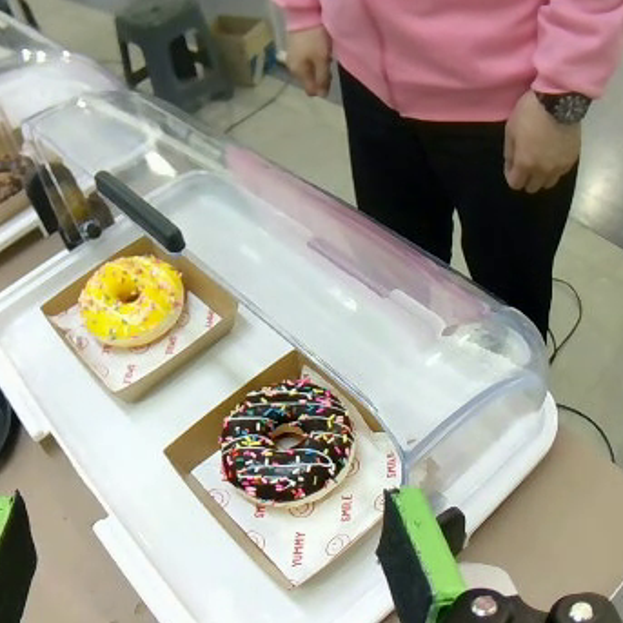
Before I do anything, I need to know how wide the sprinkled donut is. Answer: 10 centimeters
